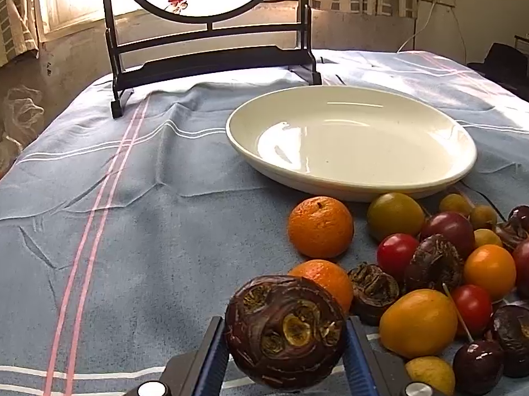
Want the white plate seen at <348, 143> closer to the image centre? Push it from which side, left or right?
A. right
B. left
A. right
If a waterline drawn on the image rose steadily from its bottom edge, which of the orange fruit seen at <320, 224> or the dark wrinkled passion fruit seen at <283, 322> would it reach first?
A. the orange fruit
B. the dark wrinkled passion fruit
B. the dark wrinkled passion fruit
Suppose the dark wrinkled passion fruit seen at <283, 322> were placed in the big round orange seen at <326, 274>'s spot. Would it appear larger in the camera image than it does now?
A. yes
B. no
B. no
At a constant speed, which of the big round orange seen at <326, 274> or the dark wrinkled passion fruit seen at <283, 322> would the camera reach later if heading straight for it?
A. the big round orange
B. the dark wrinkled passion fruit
A. the big round orange
